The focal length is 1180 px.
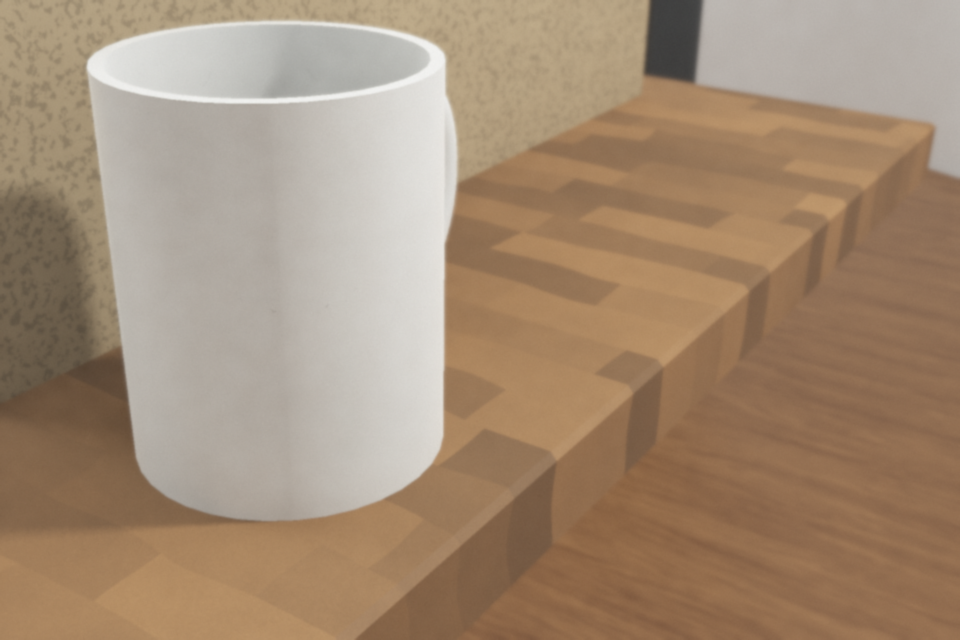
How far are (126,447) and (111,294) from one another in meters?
0.060

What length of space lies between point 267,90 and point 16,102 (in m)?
0.062

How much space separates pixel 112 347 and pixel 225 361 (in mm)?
105

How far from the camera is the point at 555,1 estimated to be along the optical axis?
512mm

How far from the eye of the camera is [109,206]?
0.832ft

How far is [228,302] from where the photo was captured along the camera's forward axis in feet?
0.798

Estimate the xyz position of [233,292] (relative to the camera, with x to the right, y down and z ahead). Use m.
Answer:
(-0.051, -0.006, 0.242)

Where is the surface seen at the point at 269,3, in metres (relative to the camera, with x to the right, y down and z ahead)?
(-0.064, -0.097, 0.361)

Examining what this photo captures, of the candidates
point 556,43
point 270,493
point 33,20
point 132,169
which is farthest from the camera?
point 556,43

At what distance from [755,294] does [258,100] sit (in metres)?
0.221

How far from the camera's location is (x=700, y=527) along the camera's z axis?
1.786m

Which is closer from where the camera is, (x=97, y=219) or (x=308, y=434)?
(x=308, y=434)

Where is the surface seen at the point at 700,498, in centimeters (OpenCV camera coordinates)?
(34.7, 28.1, 185.6)

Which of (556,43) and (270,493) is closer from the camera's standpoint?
(270,493)

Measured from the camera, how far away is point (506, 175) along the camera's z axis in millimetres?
490

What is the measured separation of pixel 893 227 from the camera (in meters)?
2.961

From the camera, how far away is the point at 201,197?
234 mm

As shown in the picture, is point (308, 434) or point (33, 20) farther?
point (33, 20)

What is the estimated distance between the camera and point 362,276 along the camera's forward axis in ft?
0.814

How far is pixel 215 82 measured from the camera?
292 mm

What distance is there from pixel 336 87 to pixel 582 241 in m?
0.150

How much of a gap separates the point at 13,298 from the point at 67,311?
1.9 centimetres

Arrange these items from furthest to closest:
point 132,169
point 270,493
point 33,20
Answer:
point 33,20 → point 270,493 → point 132,169
